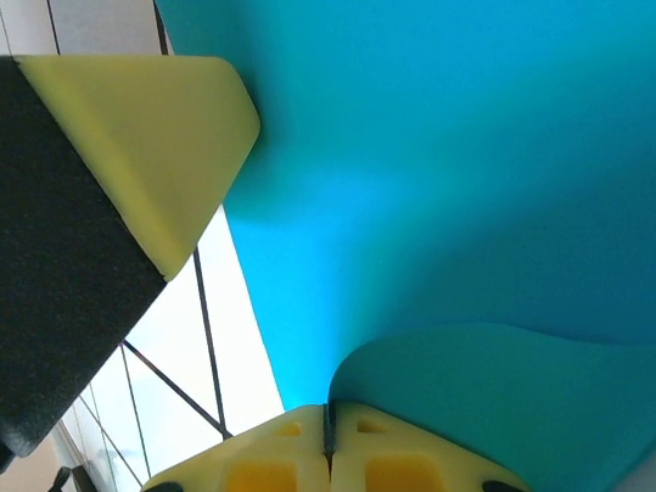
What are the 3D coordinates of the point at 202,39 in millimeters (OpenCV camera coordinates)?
(-27, -44, 103)

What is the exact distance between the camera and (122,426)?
0.270 meters

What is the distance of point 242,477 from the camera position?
0.070 metres

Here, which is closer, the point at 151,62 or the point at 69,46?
the point at 151,62

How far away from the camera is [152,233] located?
7.0cm

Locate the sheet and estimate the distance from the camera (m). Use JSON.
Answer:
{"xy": [478, 139], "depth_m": 0.061}

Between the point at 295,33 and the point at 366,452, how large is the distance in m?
0.068

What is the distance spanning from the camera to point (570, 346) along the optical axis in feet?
0.199

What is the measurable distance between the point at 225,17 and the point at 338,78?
35 mm

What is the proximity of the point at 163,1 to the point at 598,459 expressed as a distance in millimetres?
122

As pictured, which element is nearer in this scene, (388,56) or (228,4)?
(388,56)

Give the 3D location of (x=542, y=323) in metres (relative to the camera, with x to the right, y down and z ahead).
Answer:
(0.028, 0.010, 0.063)

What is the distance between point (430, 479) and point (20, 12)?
264mm

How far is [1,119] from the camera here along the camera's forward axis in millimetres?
57

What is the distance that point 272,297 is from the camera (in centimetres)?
10.8

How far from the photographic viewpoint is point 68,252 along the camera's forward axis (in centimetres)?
6.4

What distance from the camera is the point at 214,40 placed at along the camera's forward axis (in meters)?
0.100

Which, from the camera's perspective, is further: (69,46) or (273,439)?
(69,46)
